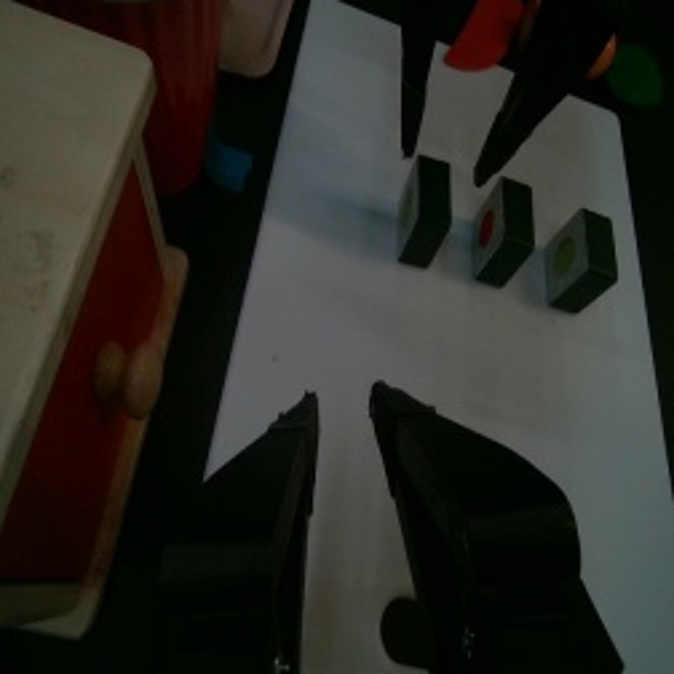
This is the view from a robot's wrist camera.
Q: Tell me how far into the scene pixel (271, 49) sits, measured from the camera.
A: Roughly 27.9 cm.
Q: What's the depth to pixel (116, 512)?
A: 18.0 cm.
Q: What distance is pixel (266, 469) from the camera at?
A: 9.2 cm from the camera.
Q: Looking at this photo, is pixel (488, 212) farther from the camera than pixel (108, 538)? Yes or no?
A: Yes
Q: Estimate how far from the lens pixel (127, 653) is.
A: 16.9 cm or so.
Q: Depth estimate for pixel (143, 332), please.
A: Looks like 19.3 cm.
Q: How far are pixel (271, 49) and pixel (116, 512) from each other?
A: Roughly 23.3 cm.
